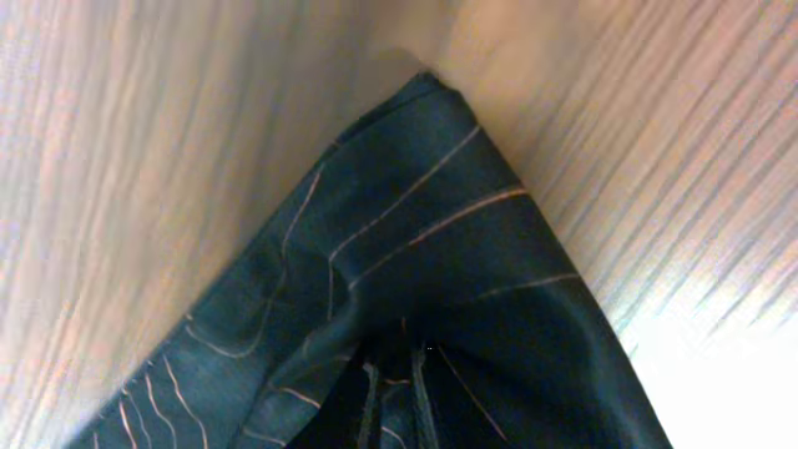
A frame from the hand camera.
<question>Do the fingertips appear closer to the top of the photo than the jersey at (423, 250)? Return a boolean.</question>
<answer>false</answer>
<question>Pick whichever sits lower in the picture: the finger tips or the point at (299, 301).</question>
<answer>the finger tips</answer>
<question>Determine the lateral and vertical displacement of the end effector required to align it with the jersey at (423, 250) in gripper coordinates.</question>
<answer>right 0.6 centimeters, up 2.7 centimeters</answer>
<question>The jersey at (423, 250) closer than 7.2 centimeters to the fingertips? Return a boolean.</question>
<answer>true</answer>
